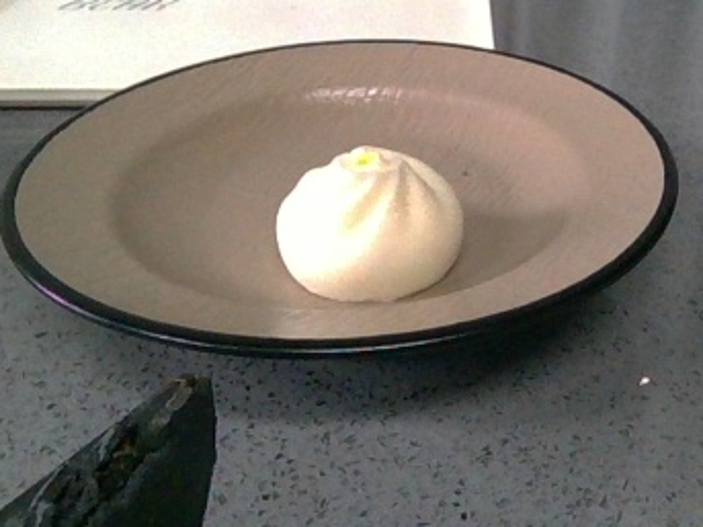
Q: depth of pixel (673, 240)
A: ~0.314 meters
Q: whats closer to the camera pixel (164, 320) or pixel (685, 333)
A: pixel (164, 320)
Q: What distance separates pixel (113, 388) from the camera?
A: ~0.267 meters
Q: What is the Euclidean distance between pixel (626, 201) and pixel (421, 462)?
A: ~0.104 meters
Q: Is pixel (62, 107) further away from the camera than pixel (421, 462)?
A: yes
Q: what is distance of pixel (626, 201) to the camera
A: ~0.252 meters
